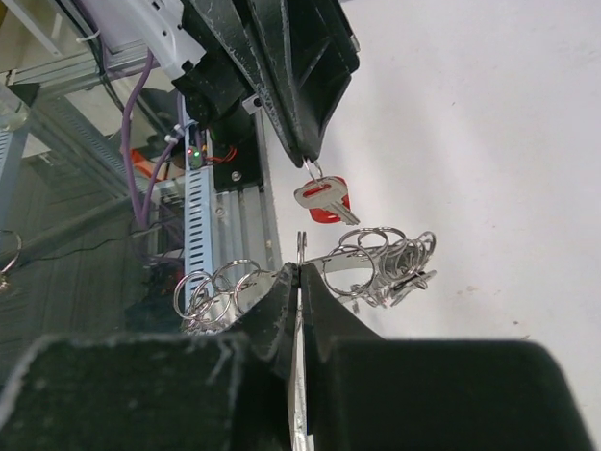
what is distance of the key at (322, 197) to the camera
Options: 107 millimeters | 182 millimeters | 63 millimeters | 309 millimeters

182 millimeters

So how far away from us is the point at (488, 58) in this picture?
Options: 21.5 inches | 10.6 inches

21.5 inches

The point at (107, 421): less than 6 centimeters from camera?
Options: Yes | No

Yes

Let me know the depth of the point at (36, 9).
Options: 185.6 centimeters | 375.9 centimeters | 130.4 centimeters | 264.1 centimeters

185.6 centimeters

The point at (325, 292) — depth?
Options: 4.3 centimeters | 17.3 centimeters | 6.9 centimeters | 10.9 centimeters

10.9 centimeters

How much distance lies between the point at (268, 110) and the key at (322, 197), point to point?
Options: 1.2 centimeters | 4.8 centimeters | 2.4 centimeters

4.8 centimeters

